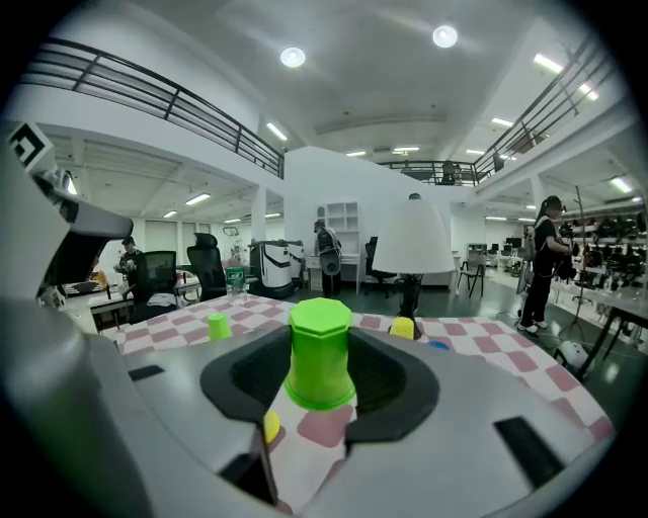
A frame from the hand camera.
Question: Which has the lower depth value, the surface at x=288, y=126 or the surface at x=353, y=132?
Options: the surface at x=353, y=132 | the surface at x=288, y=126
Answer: the surface at x=288, y=126

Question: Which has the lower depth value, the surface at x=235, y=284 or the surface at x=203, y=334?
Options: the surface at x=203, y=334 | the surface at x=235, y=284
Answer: the surface at x=203, y=334

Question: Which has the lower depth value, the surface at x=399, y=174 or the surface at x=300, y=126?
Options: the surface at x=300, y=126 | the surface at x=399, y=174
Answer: the surface at x=399, y=174

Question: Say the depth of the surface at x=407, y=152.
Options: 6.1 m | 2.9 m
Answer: 6.1 m

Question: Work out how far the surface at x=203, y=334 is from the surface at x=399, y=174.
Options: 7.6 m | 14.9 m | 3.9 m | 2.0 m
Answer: 3.9 m

